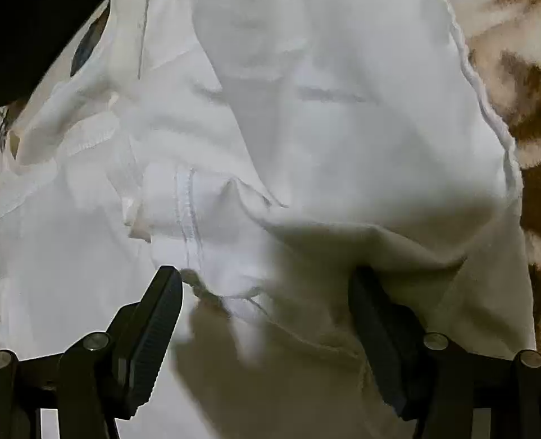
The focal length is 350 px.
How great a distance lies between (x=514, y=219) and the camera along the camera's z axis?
88 millimetres

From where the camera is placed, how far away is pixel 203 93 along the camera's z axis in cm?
14.4

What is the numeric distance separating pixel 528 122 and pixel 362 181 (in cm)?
6.9

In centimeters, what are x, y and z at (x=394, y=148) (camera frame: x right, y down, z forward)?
(4.1, -2.3, 10.6)

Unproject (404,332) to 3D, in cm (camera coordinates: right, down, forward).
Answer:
(3.4, 3.0, 8.0)

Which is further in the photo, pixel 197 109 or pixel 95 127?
pixel 95 127

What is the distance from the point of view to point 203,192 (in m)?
0.13

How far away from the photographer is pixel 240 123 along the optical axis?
136mm

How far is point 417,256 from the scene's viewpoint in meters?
0.10

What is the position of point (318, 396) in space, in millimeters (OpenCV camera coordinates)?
(19, 71, 124)

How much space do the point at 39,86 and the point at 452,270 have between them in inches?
14.16

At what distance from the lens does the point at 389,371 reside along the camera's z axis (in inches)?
3.00

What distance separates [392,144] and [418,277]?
0.04m

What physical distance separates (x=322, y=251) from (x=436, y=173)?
4.5cm

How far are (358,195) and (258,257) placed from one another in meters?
0.04

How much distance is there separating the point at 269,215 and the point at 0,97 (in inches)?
12.49

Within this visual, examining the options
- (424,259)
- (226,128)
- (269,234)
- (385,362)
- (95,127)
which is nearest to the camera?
(385,362)

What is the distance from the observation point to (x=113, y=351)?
0.245ft

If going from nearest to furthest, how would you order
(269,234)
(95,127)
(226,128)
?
(269,234), (226,128), (95,127)

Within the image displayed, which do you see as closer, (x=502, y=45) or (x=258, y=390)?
(x=502, y=45)

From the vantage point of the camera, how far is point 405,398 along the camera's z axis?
0.215 ft

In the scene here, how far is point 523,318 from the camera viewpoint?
8.6 centimetres

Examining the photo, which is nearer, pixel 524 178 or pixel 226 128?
pixel 524 178
